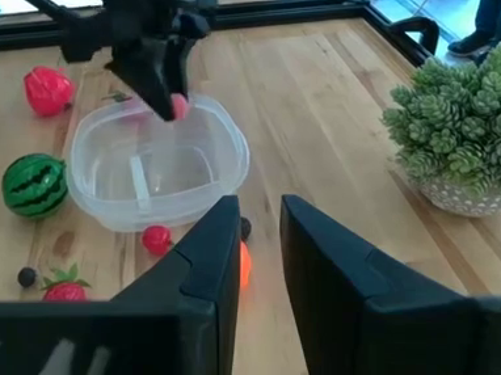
Prompt: If an object at the centre and the striped green ball were listed from right to left, would the striped green ball be listed before or after the centre object?
Response: after

Prompt: Reading the photo right to left like a line of Arabic text, do you come to the strawberry at (66, 289) after or before the photo's centre?
Response: after

Prompt: Someone sharing the camera's viewpoint is told to glance toward the striped green ball. With 12 o'clock straight ahead, should they glance nearer 3 o'clock or 9 o'clock?
Response: 9 o'clock

